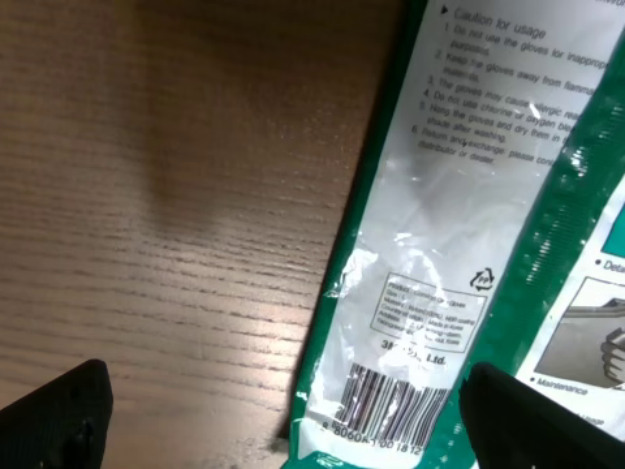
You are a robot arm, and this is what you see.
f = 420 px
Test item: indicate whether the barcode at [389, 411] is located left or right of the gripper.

Pretty sure it's right.

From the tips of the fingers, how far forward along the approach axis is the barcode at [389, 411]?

1.7 inches forward.

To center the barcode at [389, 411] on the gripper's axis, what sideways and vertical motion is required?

Shift 1.6 inches right and 2.2 inches down.

